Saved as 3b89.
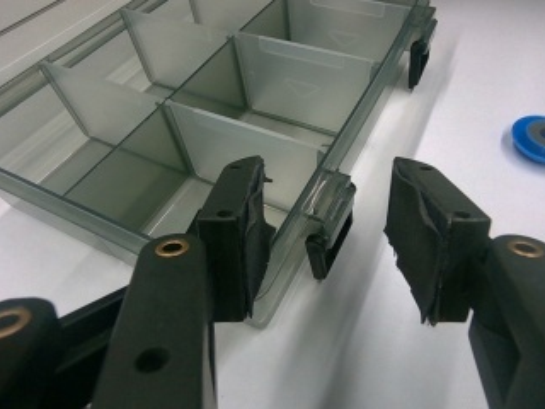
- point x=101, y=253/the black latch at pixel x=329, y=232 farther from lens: point x=101, y=253
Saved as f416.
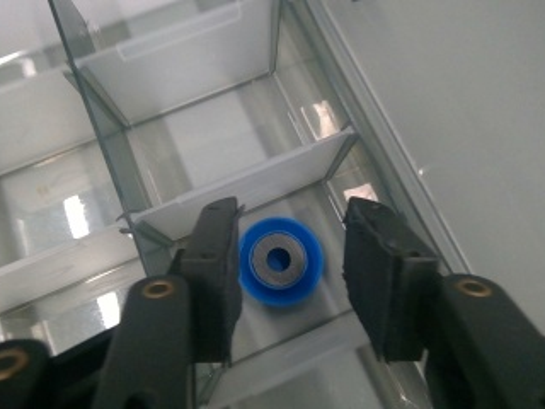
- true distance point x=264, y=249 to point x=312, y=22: 3.8 in
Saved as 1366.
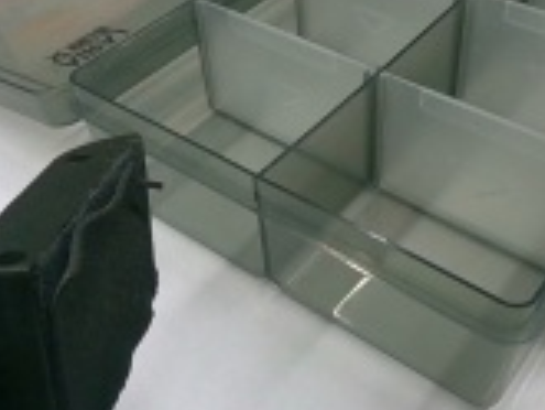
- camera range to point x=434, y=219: 7.9 in
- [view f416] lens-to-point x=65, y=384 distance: 2.3 in
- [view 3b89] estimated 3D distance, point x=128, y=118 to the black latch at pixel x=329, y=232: 4.0 in
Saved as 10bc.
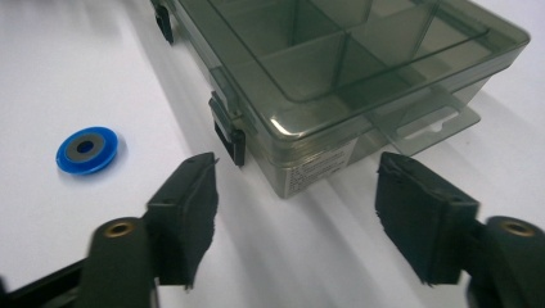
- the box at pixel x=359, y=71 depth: 4.6 in
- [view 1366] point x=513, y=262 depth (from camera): 7.4 in
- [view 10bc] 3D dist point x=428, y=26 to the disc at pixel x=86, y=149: 7.5 in
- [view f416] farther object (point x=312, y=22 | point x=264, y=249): point x=312, y=22
